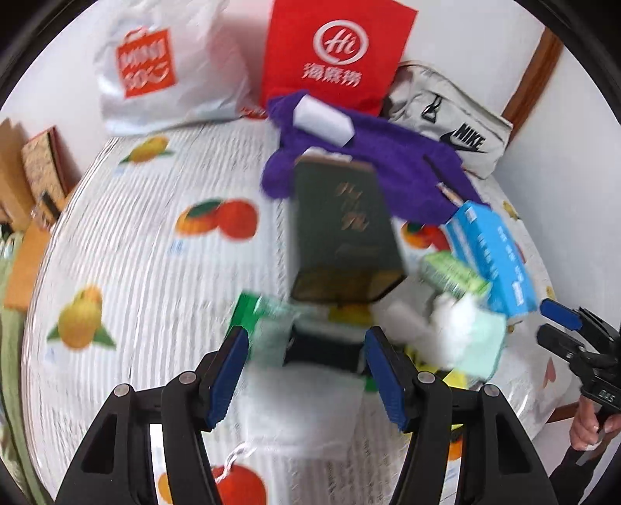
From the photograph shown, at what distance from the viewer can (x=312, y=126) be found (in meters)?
0.279

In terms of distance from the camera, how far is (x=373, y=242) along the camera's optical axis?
162 millimetres

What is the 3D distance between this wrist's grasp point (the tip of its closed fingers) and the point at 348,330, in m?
0.061

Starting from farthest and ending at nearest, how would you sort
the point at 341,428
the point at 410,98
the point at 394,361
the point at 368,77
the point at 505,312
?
the point at 410,98 > the point at 368,77 > the point at 505,312 > the point at 341,428 > the point at 394,361

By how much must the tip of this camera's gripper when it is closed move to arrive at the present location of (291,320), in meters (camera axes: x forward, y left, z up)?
(0.046, 0.011, -0.003)

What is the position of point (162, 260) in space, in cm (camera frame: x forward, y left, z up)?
(18.7, 13.0, 0.9)

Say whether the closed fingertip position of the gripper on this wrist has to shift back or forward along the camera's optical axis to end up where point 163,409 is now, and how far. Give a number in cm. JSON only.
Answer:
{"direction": "back", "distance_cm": 7.5}

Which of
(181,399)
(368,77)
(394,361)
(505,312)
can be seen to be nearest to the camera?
(181,399)

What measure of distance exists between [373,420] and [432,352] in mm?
74

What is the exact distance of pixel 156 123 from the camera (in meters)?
0.256

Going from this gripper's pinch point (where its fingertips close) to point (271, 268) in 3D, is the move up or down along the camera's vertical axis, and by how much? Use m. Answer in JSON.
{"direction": "up", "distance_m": 0.036}

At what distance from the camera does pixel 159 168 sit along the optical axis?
0.239 metres

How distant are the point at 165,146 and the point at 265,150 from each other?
0.485 ft

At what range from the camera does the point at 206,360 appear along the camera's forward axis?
3.34 inches

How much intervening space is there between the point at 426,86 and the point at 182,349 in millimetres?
546

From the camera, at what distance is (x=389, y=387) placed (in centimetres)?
7.8

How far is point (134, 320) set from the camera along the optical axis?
15.6 centimetres

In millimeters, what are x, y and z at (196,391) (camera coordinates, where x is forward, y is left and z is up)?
(68, 38, -42)

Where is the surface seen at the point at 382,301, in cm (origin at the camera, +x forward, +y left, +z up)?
(21.4, -7.2, -3.0)

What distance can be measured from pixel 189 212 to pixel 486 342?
1.019ft

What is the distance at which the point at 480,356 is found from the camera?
0.166 meters

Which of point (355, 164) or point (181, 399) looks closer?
point (181, 399)

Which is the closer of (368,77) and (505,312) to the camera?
(505,312)

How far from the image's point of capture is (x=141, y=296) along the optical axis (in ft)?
0.548

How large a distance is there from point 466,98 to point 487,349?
0.481 m

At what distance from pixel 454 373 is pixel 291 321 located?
16.2cm

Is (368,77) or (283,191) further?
(368,77)
